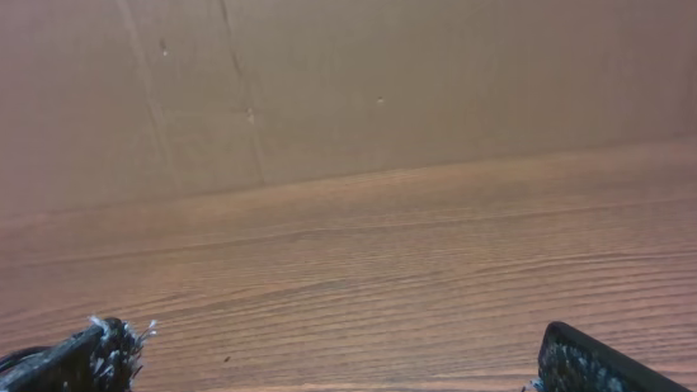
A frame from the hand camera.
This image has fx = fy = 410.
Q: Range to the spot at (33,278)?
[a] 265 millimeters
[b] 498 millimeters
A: b
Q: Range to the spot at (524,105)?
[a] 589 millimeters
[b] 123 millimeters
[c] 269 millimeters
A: a
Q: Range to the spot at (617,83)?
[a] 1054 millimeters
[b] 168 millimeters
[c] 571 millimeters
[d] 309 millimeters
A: c
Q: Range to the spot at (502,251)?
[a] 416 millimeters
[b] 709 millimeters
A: a
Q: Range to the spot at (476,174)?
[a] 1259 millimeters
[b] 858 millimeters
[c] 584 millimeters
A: c
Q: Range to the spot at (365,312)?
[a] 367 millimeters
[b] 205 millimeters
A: a
